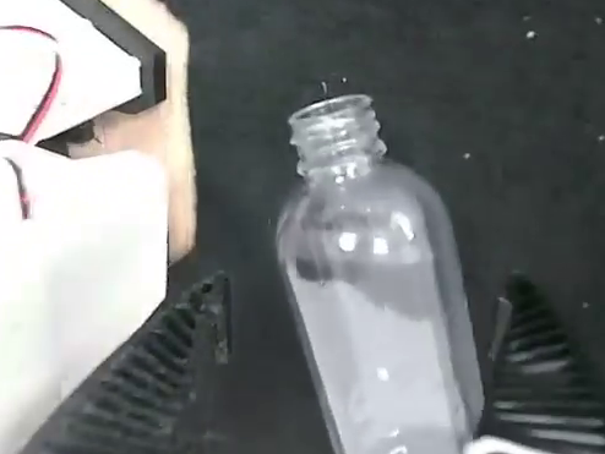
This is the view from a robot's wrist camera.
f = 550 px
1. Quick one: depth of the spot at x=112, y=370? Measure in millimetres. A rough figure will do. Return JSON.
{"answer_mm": 97}
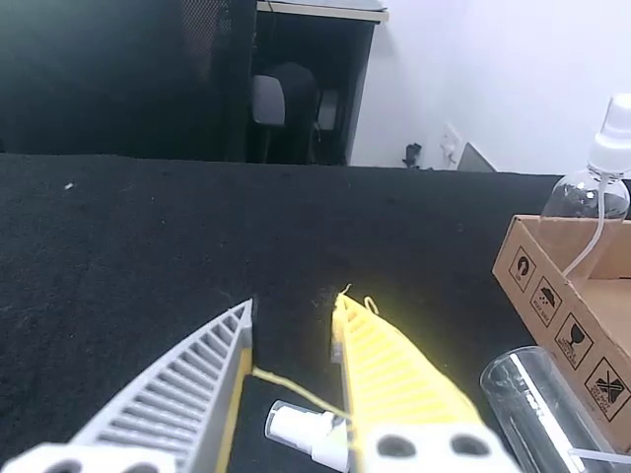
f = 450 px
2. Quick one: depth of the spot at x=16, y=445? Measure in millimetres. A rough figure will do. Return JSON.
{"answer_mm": 254}
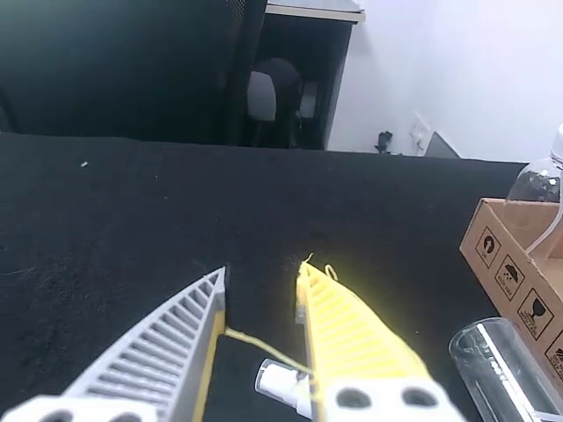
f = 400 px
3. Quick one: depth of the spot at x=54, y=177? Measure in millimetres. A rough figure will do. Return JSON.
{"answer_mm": 464}
